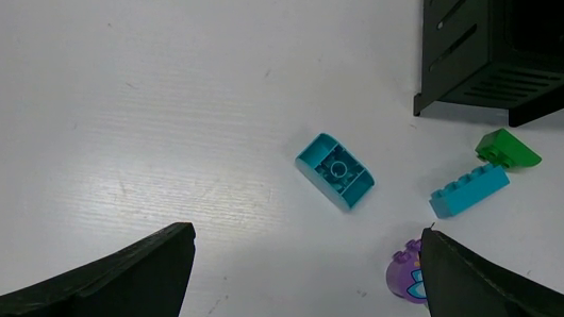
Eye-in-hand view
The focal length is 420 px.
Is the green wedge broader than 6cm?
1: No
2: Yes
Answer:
1
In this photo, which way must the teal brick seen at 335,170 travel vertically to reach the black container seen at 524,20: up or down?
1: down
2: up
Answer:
2
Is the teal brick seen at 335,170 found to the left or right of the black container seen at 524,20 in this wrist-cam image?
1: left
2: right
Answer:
1
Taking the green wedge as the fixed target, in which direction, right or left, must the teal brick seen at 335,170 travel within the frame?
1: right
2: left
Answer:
1
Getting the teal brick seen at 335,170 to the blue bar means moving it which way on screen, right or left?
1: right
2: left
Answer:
1
